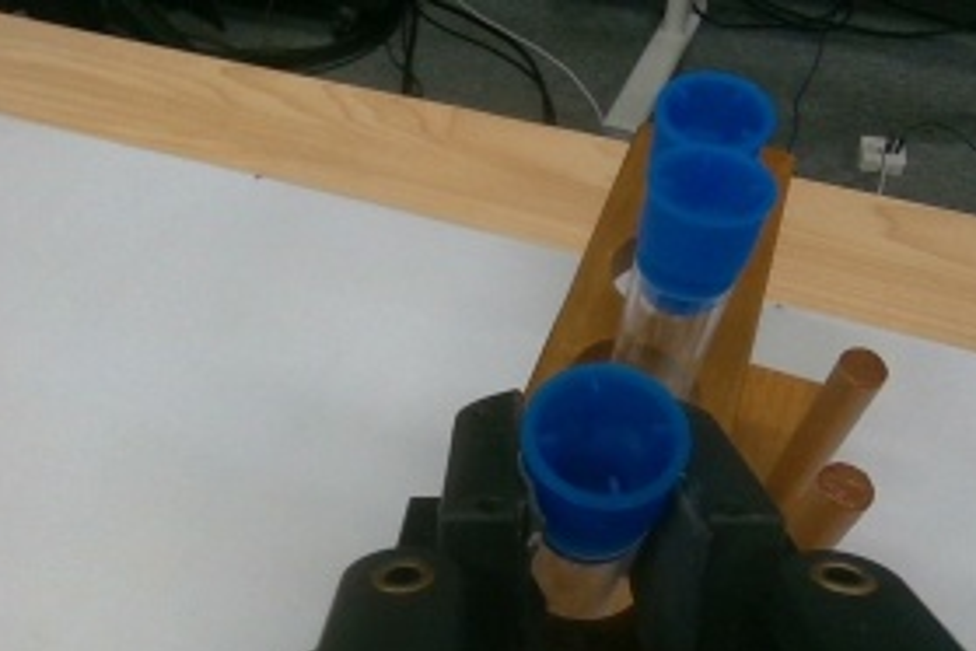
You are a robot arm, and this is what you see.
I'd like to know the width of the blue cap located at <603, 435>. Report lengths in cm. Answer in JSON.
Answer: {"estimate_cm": 1.8}
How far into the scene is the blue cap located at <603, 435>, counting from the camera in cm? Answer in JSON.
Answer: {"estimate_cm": 8.7}
